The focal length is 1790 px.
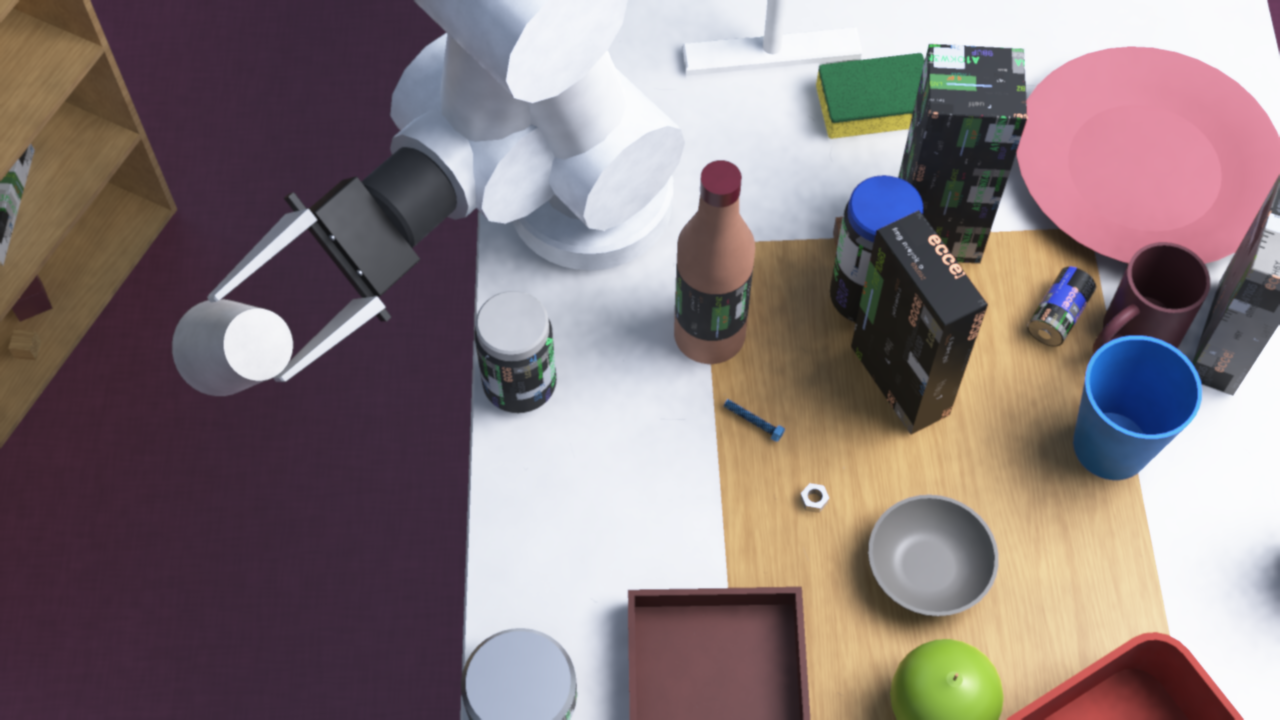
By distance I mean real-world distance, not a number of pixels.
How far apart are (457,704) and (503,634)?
0.892 meters

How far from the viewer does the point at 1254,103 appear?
5.153 feet

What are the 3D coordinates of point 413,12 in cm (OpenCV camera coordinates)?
(-34.1, -52.3, 268.9)

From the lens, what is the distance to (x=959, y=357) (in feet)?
4.439

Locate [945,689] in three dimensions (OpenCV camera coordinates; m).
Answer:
(0.217, 0.234, 1.268)

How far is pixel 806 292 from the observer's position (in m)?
1.508

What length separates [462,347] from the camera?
2.419 metres

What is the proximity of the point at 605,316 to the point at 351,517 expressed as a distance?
2.974 ft

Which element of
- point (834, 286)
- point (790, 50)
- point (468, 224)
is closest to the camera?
point (834, 286)

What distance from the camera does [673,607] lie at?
137.2 cm

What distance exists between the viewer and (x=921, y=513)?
1395 mm

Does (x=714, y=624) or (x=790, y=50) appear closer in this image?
(x=714, y=624)

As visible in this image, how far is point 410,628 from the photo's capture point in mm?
2230

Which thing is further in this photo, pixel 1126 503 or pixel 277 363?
pixel 1126 503

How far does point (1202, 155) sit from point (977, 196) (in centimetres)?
26.8

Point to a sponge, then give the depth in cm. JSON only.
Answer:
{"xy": [869, 94], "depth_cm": 156.7}

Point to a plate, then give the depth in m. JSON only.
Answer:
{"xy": [1148, 152], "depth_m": 1.571}

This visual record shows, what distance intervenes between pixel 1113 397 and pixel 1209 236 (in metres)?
0.193

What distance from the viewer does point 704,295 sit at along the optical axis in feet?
4.520
